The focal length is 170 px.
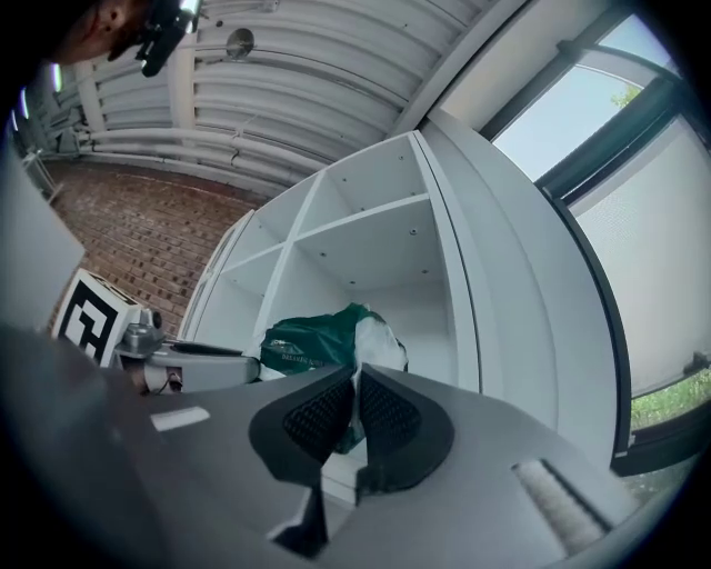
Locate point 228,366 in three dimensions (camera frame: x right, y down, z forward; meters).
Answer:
(-0.109, 0.072, 0.113)

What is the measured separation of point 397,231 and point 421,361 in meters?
0.266

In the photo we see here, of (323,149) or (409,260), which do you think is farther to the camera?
(323,149)

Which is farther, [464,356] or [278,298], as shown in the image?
[278,298]

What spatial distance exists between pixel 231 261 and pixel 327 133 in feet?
4.224

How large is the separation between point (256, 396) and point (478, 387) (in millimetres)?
138

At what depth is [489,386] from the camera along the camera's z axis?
0.091m

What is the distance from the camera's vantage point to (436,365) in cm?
30.4

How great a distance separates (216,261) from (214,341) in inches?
12.67

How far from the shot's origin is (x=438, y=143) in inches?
24.19

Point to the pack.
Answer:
[311,345]

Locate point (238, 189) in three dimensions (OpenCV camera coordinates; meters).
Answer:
(-1.042, -0.809, 1.179)

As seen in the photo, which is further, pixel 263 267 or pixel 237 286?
pixel 237 286

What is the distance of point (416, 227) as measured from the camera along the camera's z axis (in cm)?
24.8

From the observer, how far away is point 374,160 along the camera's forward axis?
1.359 feet

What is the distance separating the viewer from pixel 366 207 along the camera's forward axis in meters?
0.563

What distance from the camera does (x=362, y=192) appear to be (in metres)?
0.513

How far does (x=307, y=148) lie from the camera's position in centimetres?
121.5
